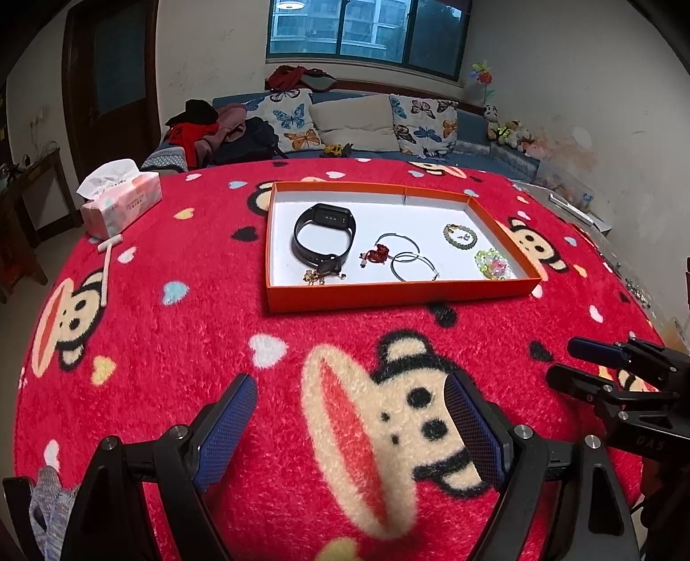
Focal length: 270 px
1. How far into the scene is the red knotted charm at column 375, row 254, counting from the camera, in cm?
28.2cm
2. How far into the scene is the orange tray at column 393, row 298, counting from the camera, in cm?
22.9cm
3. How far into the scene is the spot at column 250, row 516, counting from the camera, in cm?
10.7cm
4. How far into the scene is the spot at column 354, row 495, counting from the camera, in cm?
12.6cm
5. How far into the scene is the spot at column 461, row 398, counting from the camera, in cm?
9.1cm
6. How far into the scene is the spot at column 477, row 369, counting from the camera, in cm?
19.7cm
